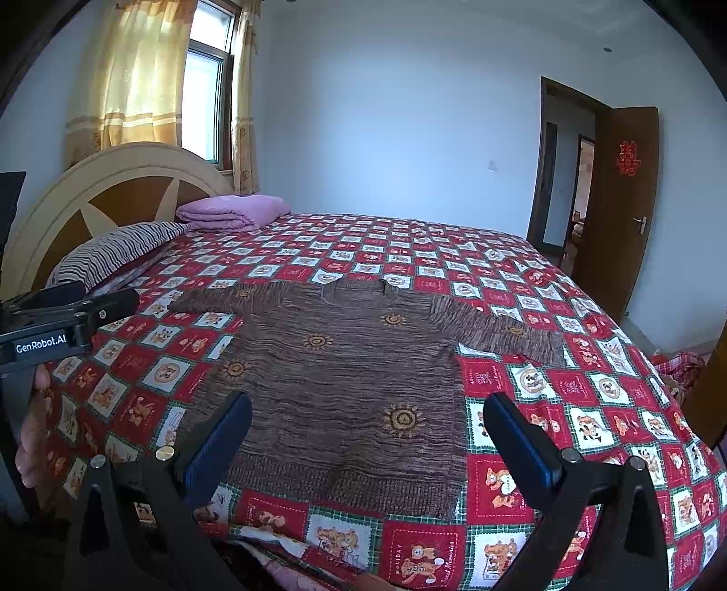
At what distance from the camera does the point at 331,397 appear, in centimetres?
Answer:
about 38.0 centimetres
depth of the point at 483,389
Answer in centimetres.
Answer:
about 40.3 centimetres
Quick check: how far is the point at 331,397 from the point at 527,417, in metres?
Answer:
about 0.295 metres
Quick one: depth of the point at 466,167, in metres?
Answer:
about 2.043 metres
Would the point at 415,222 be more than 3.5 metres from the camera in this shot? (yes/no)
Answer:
no
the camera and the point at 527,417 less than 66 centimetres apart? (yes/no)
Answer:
yes
